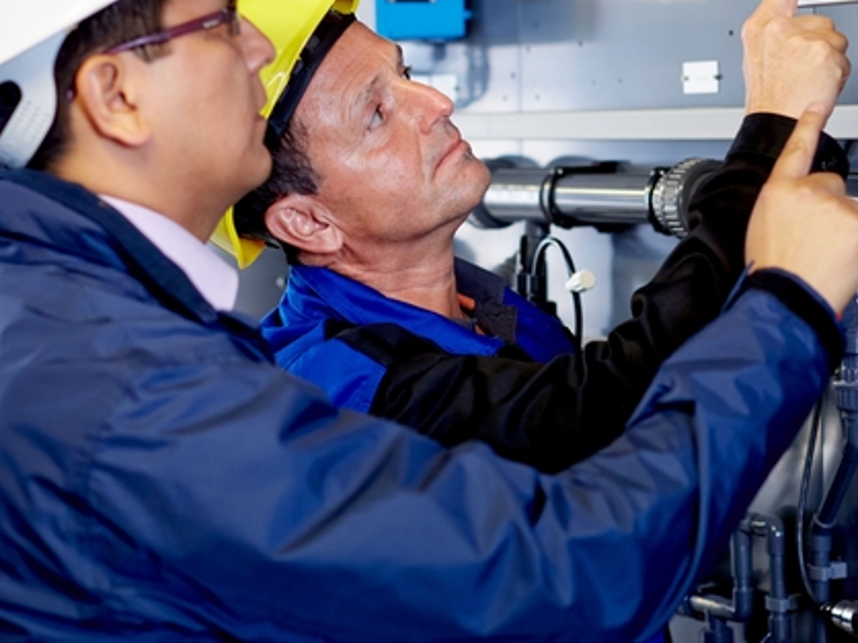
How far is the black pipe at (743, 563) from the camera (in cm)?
183.2
